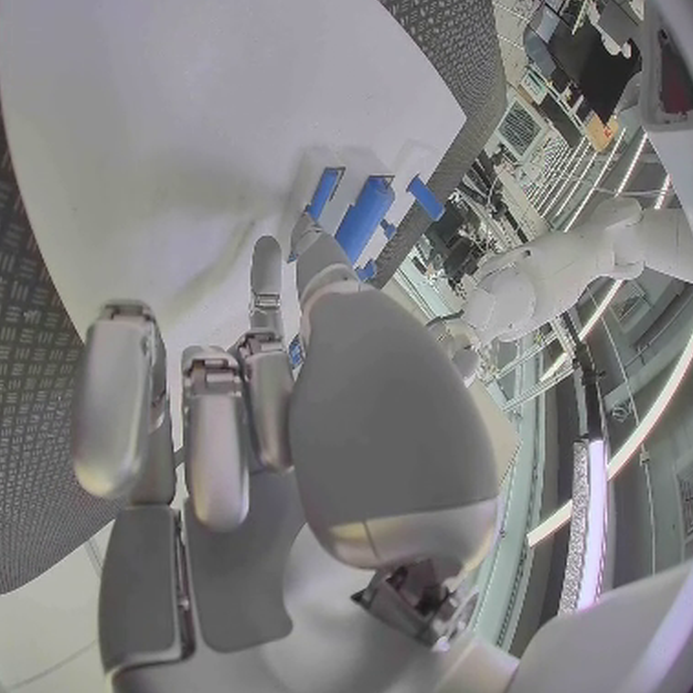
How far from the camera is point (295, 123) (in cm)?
8.5

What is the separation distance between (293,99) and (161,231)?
2.64 inches

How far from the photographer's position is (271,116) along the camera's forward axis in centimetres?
7.4

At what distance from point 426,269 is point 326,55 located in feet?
7.484

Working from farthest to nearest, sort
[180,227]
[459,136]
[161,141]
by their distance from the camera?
[459,136], [180,227], [161,141]

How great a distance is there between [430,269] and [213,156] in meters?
2.294

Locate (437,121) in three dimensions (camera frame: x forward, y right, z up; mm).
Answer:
(194, 97, 173)

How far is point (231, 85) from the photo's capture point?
0.054 m

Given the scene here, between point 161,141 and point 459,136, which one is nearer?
point 161,141

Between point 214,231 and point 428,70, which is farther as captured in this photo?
point 428,70

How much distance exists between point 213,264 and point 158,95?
74 mm

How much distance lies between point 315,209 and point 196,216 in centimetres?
6.1

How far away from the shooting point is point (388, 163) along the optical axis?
0.178m

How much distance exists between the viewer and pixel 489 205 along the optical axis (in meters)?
0.677

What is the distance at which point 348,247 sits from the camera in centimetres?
16.1

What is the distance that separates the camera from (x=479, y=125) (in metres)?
0.332

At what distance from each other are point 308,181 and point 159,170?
71 mm

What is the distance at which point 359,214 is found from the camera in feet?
0.479

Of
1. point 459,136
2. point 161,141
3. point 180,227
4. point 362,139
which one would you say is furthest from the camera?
point 459,136

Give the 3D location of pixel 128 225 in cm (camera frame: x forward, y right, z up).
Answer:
(5.7, -7.3, 3.2)

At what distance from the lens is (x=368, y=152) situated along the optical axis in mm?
145

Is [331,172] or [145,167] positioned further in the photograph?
[331,172]

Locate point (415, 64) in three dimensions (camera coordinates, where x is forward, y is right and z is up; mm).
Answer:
(111, 50, 138)
